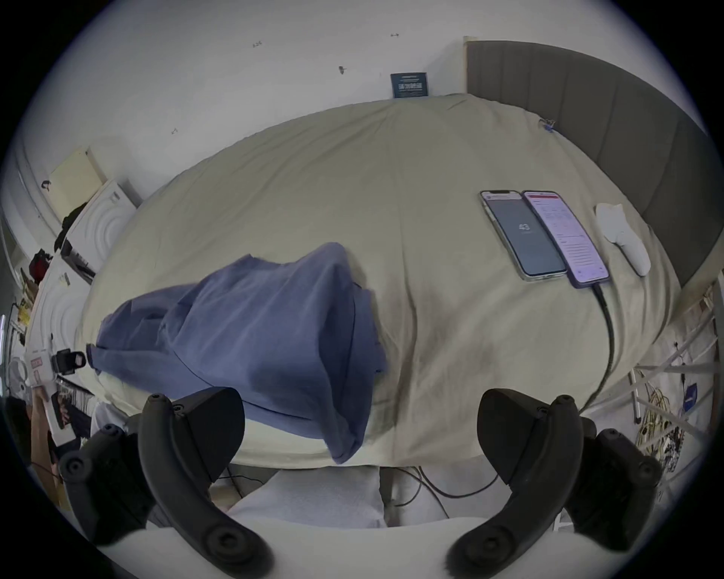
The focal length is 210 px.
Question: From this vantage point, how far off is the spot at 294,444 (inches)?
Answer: 5.0 inches.

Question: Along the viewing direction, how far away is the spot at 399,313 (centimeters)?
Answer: 16.8 centimeters.

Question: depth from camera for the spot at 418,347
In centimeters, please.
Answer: 15.0 centimeters.

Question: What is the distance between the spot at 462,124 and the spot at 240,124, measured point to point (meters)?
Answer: 1.067 meters.

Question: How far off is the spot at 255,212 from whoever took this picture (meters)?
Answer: 0.288 meters.

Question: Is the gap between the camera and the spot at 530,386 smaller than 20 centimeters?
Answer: Yes.

